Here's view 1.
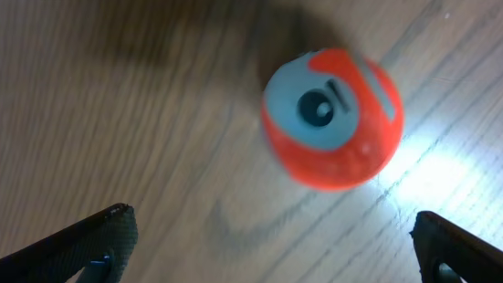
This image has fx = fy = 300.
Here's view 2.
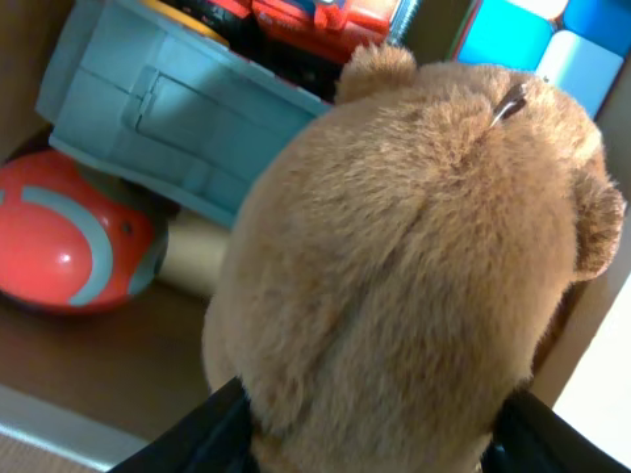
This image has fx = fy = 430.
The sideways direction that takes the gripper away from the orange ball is right.
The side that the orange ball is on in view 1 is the right.
